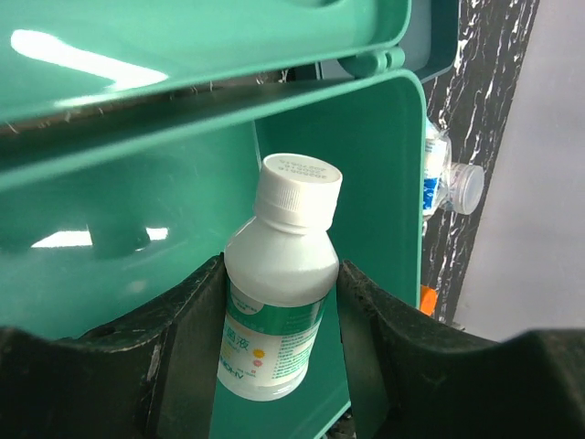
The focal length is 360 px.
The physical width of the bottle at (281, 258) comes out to 0.04 m.
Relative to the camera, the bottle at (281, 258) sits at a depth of 0.12 m.
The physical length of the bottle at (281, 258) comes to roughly 0.10 m.
